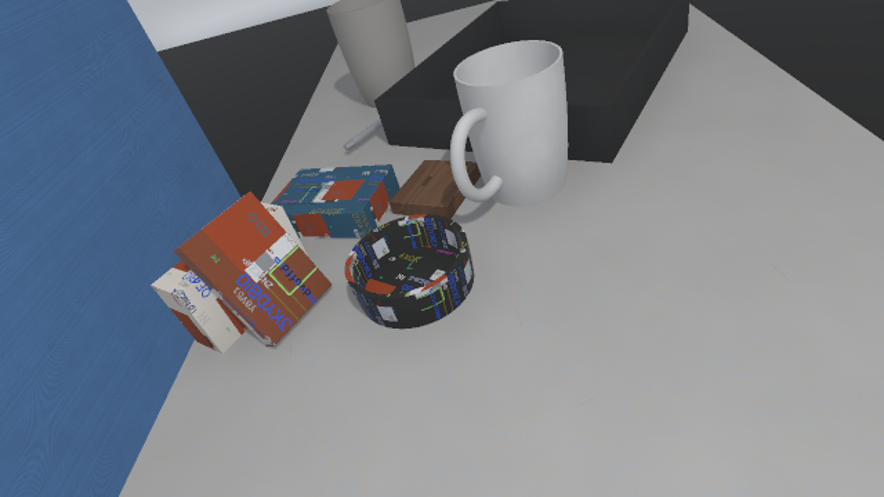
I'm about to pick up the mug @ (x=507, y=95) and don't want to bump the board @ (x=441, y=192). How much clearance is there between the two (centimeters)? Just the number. 1.0
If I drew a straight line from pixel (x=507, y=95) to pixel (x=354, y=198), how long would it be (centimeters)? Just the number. 15.2
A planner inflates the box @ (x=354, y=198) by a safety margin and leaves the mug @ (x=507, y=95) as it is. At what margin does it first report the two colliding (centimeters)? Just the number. 7.9
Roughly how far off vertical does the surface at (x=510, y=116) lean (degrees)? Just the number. 1
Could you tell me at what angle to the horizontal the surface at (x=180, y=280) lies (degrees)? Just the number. 1
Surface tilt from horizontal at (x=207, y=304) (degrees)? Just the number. 90
